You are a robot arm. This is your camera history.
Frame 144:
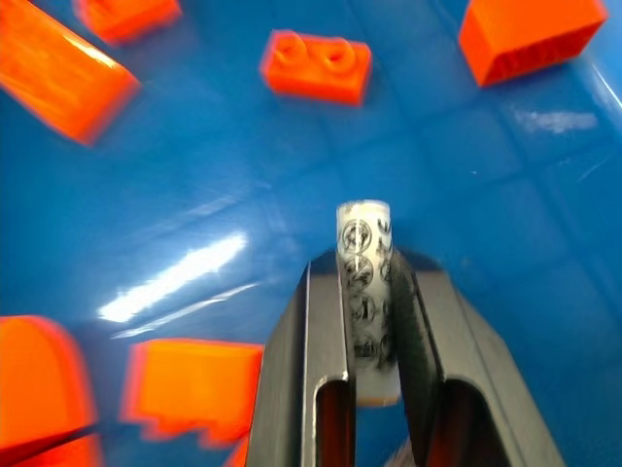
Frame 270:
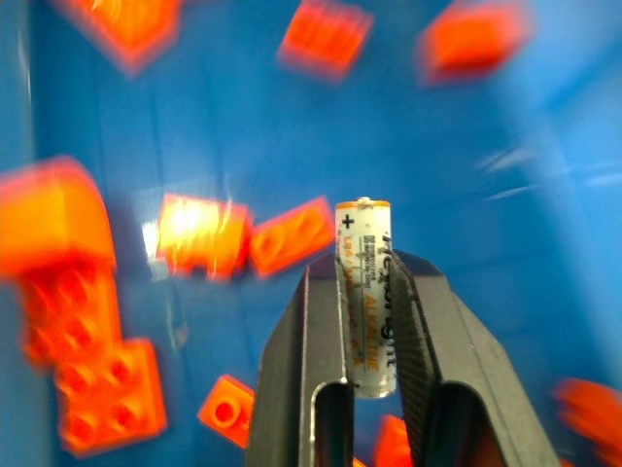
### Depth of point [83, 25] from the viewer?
175 mm.

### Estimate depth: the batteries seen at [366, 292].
Approximately 94 mm.

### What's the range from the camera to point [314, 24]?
178 mm or so.

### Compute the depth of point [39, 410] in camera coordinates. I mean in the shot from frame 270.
About 132 mm.

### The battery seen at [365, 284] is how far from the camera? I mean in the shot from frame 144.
Close to 91 mm.

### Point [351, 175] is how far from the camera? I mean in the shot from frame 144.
Roughly 123 mm from the viewpoint.

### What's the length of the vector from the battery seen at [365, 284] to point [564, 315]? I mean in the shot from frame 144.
That's roughly 61 mm.

